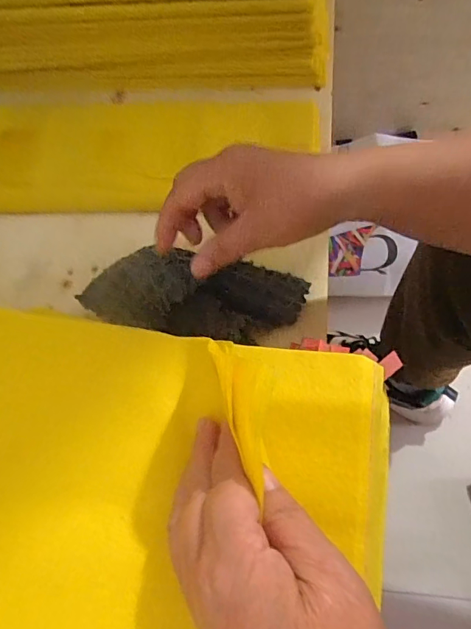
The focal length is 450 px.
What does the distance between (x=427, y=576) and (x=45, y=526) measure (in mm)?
582

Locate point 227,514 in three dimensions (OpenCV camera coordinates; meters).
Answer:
(-0.003, 0.081, 0.180)

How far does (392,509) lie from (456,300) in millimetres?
426

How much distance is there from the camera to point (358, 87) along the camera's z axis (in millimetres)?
787

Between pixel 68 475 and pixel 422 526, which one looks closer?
pixel 68 475

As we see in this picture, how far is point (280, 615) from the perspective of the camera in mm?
152

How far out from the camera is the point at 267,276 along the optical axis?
34.3 cm

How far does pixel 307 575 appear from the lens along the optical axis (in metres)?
0.17

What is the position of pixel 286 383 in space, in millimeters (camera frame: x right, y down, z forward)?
(29, 39, 247)

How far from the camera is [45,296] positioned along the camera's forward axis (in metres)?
0.38

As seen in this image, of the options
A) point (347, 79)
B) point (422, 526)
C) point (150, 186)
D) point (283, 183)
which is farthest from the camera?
point (347, 79)

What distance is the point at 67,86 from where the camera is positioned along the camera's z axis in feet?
1.59

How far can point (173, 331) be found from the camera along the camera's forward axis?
1.061 ft

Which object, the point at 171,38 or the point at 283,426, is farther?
the point at 171,38

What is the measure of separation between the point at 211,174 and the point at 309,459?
0.568 ft

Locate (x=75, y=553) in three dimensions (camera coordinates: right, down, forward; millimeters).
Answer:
(-82, 122, 228)

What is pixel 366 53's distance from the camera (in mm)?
728

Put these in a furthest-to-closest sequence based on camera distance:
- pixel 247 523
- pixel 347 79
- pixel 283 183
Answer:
pixel 347 79, pixel 283 183, pixel 247 523

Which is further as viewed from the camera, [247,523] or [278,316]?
[278,316]

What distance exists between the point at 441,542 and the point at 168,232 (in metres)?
0.61

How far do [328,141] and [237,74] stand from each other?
119 mm

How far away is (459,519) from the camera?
0.65m

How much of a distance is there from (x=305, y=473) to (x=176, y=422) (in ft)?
0.25
